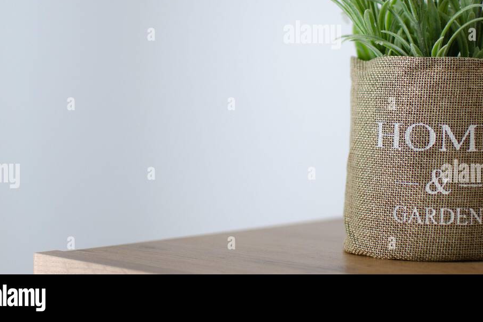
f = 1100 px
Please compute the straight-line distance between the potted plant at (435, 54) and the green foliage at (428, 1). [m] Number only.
0.030
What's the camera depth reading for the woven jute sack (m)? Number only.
0.550
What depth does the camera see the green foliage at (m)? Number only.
0.574
